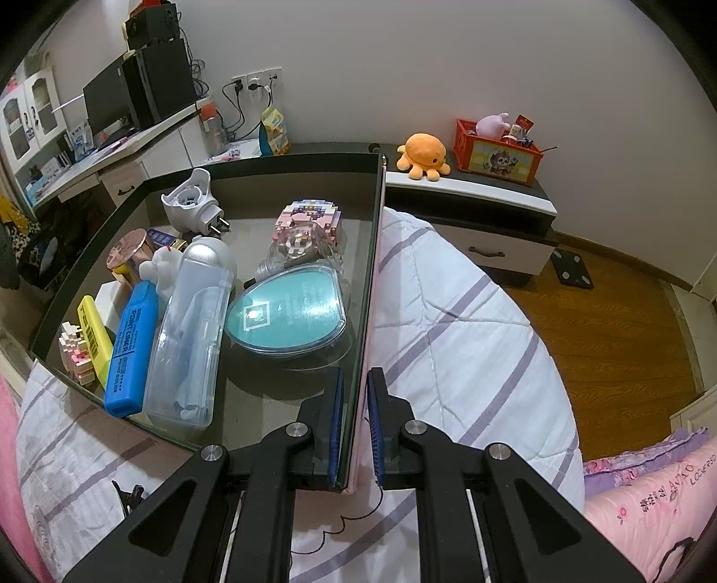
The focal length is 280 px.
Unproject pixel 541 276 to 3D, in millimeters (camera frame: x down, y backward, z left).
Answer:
(-146, -1090, -893)

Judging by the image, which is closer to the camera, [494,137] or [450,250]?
[450,250]

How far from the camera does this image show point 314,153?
21.4 cm

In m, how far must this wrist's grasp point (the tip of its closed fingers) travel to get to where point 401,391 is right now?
0.036

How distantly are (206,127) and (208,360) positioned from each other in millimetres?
1271

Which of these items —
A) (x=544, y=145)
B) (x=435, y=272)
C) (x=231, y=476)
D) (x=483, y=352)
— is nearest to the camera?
(x=231, y=476)

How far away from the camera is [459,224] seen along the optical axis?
2.935ft

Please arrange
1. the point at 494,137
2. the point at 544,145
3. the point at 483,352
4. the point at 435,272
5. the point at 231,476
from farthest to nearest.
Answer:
the point at 544,145, the point at 494,137, the point at 435,272, the point at 483,352, the point at 231,476

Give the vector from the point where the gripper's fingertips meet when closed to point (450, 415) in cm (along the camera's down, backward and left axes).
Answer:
(2.3, -1.1, -5.3)

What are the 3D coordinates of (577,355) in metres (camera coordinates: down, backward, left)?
(0.199, -0.851, -0.929)

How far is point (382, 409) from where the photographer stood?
88 millimetres

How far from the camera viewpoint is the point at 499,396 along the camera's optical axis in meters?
0.142

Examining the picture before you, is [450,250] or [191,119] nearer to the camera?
[450,250]

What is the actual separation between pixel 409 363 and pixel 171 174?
30.1cm

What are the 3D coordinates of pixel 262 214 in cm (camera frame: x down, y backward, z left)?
(-9.1, -24.8, 8.8)

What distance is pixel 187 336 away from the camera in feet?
0.365

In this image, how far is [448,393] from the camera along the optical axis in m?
0.147

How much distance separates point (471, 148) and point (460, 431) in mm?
1002

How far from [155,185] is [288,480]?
1.091 ft

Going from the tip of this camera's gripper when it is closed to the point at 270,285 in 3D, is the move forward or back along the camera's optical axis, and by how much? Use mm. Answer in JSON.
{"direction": "forward", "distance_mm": 25}

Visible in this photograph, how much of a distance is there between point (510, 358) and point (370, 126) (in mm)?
1156

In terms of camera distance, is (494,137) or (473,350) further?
(494,137)

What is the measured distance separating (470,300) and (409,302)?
44mm

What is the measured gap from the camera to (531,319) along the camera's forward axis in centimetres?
96.3

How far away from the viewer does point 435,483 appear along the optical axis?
5.5 cm

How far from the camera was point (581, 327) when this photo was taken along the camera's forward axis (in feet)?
3.027

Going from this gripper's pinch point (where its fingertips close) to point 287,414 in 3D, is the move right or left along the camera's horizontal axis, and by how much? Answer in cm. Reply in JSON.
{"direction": "left", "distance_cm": 3.8}
